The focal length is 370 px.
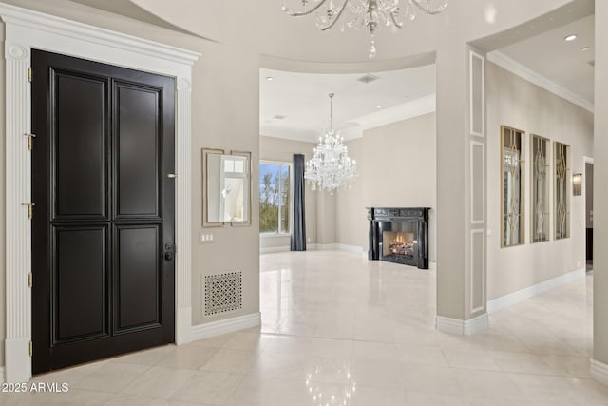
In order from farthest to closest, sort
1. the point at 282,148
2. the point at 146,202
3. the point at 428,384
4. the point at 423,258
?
the point at 282,148 → the point at 423,258 → the point at 146,202 → the point at 428,384

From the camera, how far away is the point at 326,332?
420 cm

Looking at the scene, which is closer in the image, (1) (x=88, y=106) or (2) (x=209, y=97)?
(1) (x=88, y=106)

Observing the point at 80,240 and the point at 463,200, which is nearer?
the point at 80,240

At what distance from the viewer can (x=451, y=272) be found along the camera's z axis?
4230 mm

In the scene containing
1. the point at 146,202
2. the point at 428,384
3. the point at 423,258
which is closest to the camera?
the point at 428,384

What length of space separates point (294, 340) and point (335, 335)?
1.57ft

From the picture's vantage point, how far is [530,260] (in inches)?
229

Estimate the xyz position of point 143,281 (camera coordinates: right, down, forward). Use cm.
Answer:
(-159, 78, 366)

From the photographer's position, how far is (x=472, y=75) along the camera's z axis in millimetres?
4191

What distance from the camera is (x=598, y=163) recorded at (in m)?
3.09

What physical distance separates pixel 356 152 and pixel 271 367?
28.4ft

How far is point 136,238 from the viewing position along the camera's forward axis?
11.8ft

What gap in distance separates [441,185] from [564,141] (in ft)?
13.6

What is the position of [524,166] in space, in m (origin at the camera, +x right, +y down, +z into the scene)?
(3.45, -0.56, 5.75)

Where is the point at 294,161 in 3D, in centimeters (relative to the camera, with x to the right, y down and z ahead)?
(-28, -130, 1145)

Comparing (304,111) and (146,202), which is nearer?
(146,202)

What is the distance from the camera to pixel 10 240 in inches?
118

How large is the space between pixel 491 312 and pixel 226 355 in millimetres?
3543

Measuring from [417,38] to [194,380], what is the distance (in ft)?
14.2

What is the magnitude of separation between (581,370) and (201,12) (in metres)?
5.03

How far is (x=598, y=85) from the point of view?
3.08 m

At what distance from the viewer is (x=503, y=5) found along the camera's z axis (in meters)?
3.80
